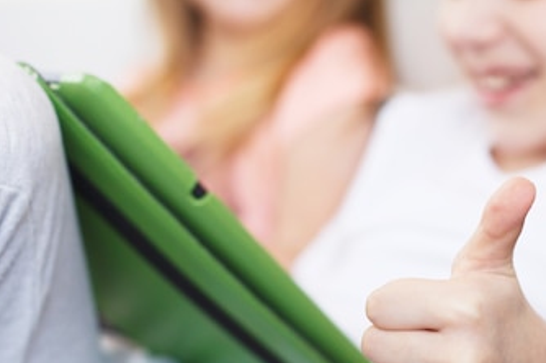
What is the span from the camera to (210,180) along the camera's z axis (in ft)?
3.81

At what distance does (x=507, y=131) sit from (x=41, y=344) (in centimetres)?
40

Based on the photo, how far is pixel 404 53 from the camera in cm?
120

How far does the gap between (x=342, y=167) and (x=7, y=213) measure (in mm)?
528

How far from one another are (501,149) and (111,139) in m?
0.38

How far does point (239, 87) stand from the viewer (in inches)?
47.4

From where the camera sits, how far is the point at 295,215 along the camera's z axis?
3.46 feet

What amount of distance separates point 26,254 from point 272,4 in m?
0.70

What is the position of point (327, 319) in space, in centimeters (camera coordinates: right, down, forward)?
(3, 8, 62)

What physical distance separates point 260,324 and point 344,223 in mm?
289

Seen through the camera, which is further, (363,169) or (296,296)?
(363,169)

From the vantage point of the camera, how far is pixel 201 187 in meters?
0.59

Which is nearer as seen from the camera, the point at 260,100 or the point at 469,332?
the point at 469,332

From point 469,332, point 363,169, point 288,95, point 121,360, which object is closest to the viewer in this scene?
point 469,332

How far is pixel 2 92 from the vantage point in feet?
1.79

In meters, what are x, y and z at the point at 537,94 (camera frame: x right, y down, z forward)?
(0.20, -0.07, 0.81)

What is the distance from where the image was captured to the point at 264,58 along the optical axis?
3.99ft

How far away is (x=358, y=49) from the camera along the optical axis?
1.16 m

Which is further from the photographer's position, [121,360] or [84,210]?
[121,360]

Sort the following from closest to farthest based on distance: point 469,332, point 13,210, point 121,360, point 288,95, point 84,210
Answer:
point 469,332 → point 13,210 → point 84,210 → point 121,360 → point 288,95

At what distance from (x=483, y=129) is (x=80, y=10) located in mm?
658

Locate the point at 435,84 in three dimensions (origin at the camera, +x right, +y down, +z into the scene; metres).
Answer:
(0.18, -0.11, 1.18)

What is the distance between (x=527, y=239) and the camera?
708mm
